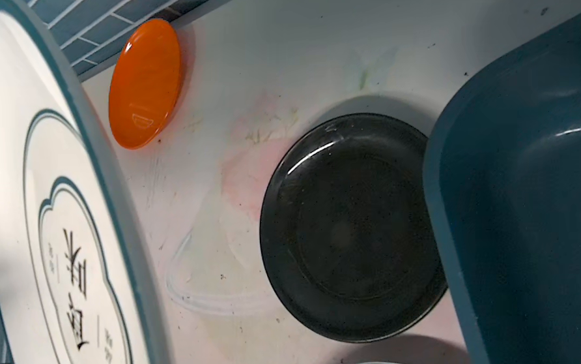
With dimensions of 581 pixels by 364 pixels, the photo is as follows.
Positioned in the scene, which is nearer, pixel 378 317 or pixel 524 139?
pixel 524 139

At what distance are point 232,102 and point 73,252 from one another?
1.083 ft

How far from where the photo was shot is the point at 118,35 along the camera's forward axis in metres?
0.597

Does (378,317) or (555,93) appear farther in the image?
(378,317)

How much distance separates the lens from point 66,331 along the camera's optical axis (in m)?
0.148

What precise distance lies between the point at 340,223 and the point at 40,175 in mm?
244

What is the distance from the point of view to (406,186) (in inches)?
12.72

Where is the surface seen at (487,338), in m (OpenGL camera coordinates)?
(0.084, -0.067, -0.228)

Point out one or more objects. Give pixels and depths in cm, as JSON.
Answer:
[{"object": "orange plate", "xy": [144, 85], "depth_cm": 53.5}, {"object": "white quatrefoil plate", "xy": [72, 269], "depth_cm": 13.6}]

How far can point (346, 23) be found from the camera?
0.384m

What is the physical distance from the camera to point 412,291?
0.305 meters

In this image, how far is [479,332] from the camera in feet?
0.741

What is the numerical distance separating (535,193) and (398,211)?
7.2 centimetres

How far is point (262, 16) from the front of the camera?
44.1 centimetres

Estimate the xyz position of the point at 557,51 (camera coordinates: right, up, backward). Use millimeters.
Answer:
(109, 52, -231)

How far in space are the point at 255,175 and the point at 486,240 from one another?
20.2 cm

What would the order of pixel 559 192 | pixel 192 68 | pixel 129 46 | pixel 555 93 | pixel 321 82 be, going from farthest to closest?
pixel 129 46, pixel 192 68, pixel 321 82, pixel 559 192, pixel 555 93

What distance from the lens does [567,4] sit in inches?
11.87
